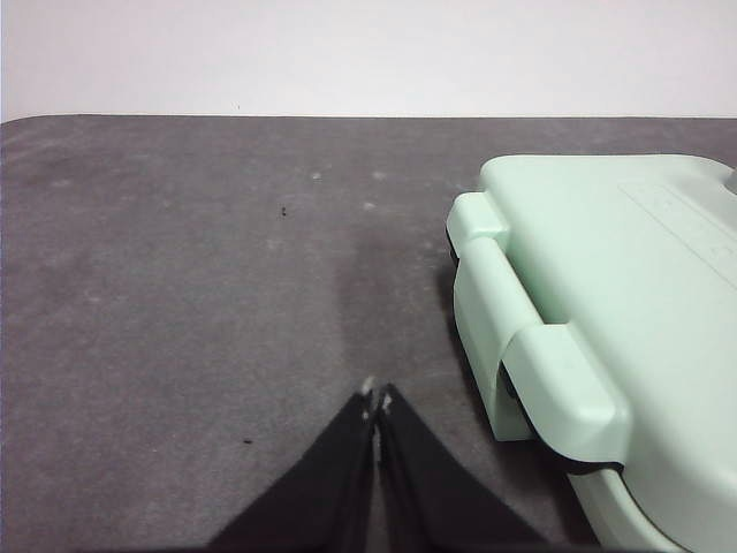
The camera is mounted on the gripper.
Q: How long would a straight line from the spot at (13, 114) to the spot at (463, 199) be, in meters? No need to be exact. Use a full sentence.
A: The spot at (13, 114) and the spot at (463, 199) sit about 0.63 meters from each other.
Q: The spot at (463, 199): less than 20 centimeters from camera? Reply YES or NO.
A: NO
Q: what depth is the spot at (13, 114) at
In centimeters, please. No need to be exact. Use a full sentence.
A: Looking through the camera, the spot at (13, 114) is about 65 centimeters away.
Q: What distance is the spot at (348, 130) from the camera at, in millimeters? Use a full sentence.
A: The range from the camera to the spot at (348, 130) is 647 millimeters.
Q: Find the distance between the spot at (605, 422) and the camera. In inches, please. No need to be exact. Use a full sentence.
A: From where the picture was taken, the spot at (605, 422) is about 7 inches away.
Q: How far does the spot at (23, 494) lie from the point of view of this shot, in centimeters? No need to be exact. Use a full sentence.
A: From the lens, the spot at (23, 494) is about 22 centimeters away.
